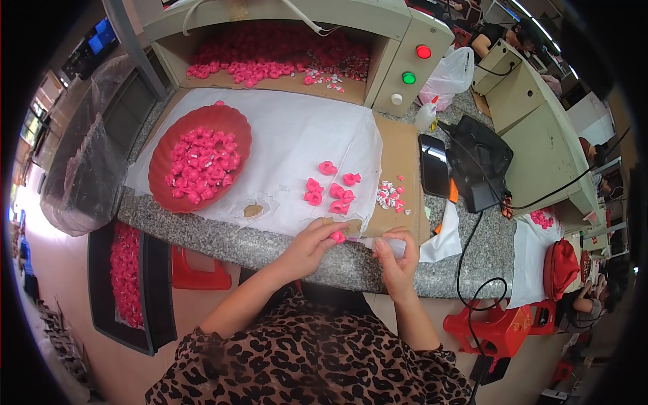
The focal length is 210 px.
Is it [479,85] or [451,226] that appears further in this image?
[479,85]

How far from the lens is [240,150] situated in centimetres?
39.0

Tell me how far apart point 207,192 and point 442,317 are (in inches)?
56.28

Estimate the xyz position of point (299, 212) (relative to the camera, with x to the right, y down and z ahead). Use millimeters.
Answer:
(-52, -13, 375)

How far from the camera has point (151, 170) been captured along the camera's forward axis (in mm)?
332

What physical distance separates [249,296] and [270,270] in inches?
2.29

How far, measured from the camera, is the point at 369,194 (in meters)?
0.390

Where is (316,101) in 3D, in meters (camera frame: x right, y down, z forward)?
(-0.027, -0.278, 0.431)

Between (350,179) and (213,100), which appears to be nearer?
(350,179)

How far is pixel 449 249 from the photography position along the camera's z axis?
0.405 meters

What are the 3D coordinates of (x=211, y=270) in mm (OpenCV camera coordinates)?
(-569, 249, 877)

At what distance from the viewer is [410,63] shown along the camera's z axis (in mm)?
300

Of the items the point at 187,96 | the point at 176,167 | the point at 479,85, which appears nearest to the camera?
the point at 176,167

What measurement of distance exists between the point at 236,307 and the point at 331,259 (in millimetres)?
191

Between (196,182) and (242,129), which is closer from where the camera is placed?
(196,182)

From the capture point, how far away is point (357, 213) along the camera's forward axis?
1.262 feet

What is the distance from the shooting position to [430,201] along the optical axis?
427 mm

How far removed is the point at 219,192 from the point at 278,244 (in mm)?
156

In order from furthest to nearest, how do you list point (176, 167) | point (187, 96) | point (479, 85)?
1. point (479, 85)
2. point (187, 96)
3. point (176, 167)

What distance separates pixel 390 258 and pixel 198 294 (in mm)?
1484

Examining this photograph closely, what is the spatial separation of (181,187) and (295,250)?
0.275m

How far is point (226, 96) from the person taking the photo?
42.4 centimetres

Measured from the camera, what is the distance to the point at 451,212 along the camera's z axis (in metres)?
0.412
